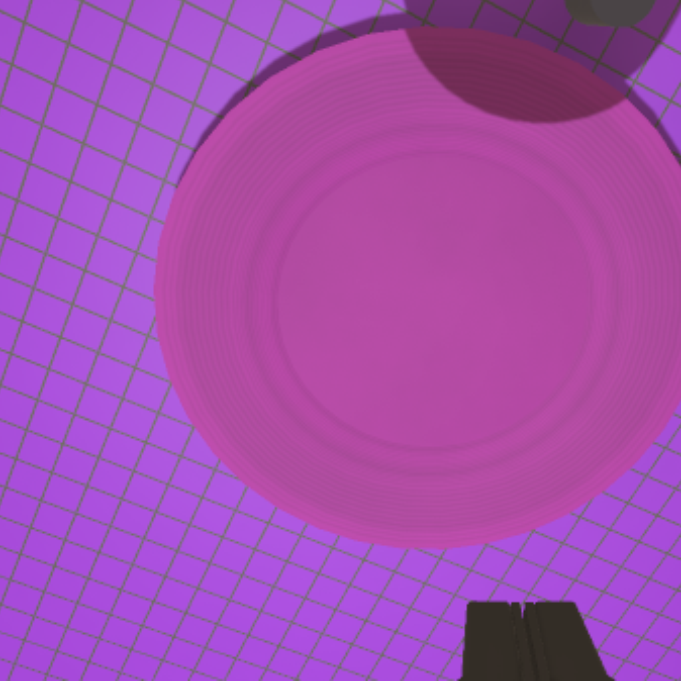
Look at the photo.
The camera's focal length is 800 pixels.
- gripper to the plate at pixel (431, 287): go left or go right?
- Left
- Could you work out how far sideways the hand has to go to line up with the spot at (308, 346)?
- Left by 2.6 inches
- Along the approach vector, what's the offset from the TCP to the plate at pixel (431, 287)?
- Approximately 9.0 inches
